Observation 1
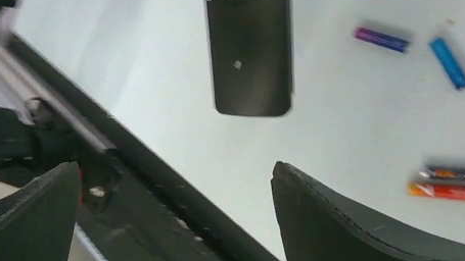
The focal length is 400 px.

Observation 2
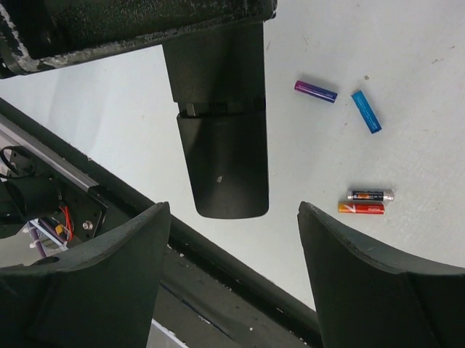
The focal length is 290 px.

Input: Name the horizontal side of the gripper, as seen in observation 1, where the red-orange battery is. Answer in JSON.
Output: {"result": "right"}
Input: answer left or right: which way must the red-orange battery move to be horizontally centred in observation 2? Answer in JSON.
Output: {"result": "left"}
